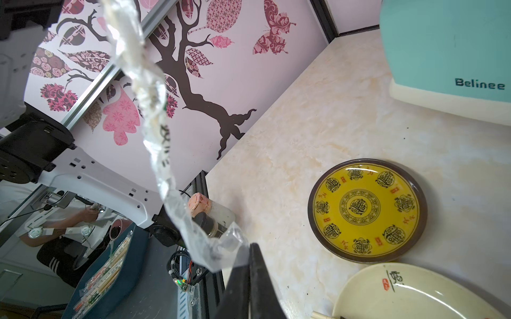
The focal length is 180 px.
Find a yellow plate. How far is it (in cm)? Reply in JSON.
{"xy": [368, 207], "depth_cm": 26.3}
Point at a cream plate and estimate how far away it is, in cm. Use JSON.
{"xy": [394, 290], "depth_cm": 19.6}
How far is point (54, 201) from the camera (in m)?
0.724
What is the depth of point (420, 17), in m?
0.218
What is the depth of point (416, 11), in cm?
21.7
